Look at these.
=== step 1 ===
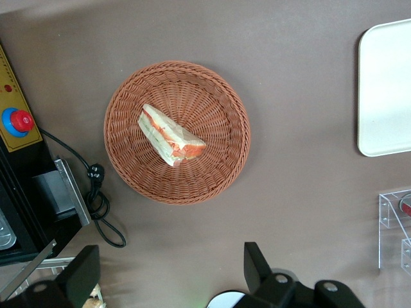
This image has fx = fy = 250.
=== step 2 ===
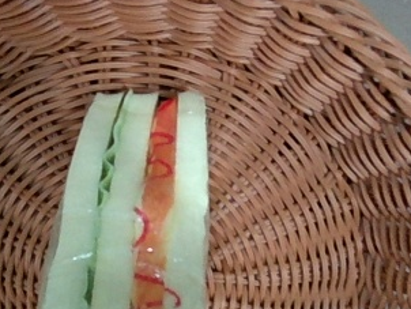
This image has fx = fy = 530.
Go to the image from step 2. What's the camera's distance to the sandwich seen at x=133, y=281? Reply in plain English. 6.5 inches.
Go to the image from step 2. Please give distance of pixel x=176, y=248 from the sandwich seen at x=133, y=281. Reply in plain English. Close to 0.7 inches.
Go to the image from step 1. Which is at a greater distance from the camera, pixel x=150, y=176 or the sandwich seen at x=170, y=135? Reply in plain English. Pixel x=150, y=176 is further.
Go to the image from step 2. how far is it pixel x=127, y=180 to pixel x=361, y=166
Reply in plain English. Roughly 4.2 inches in a straight line.
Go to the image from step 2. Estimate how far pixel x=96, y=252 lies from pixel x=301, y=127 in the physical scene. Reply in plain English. Roughly 4.5 inches.
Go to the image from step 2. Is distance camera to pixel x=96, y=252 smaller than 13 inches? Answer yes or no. yes
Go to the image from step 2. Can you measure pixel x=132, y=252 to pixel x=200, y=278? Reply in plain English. 0.9 inches or so.
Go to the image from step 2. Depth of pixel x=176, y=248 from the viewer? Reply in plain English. 6.9 inches from the camera.
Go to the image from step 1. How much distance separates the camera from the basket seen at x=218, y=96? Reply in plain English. Looks like 19.6 inches.
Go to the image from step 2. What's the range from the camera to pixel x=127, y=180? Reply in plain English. Looks like 7.4 inches.
